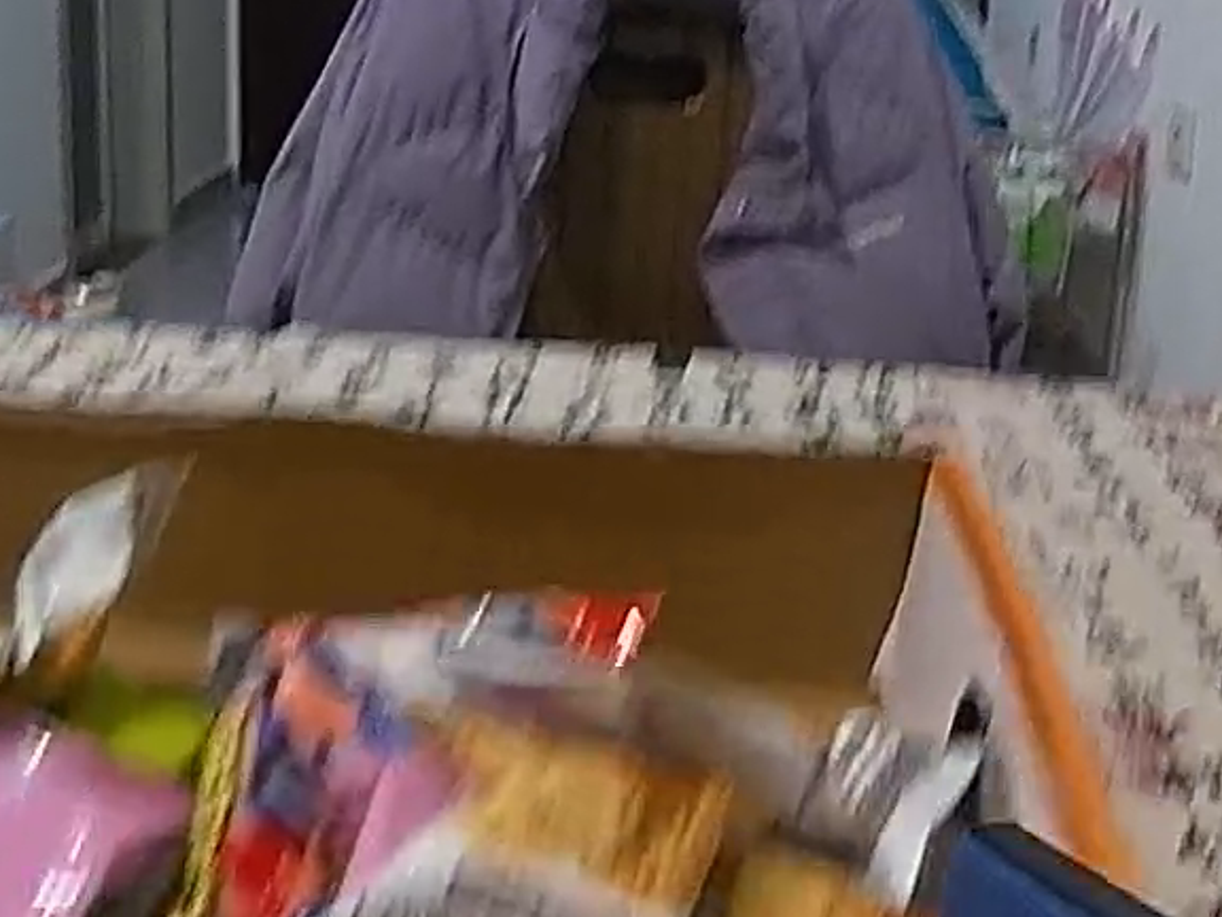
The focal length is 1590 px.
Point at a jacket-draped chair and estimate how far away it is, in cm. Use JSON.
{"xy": [643, 164], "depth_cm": 120.9}
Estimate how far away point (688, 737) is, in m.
0.246
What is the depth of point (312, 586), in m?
0.419
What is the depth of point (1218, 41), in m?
1.625
